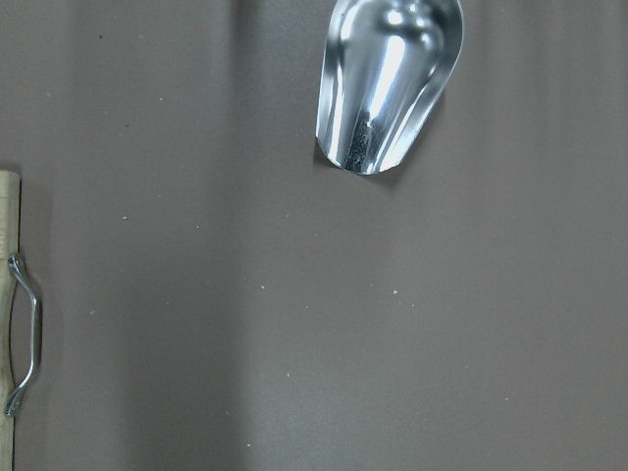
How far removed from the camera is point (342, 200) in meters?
0.359

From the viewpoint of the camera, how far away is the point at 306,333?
0.353 metres

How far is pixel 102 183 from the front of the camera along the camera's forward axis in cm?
35.0

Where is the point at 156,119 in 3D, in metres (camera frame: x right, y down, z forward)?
(-0.124, -0.090, 0.355)

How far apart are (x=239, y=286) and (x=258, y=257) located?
0.026 meters

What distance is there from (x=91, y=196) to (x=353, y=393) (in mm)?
253

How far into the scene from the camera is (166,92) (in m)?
0.356

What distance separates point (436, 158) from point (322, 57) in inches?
4.82

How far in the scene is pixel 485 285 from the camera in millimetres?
362

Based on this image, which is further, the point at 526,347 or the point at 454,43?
the point at 526,347

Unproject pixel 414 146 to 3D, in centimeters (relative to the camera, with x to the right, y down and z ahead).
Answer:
(8.0, -7.0, 36.4)

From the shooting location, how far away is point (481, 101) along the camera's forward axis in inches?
14.50

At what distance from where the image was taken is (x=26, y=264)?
0.344m

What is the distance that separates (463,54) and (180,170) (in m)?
0.246

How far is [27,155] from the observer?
13.72 inches

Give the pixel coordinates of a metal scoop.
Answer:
(385, 82)

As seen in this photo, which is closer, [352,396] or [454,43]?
[454,43]
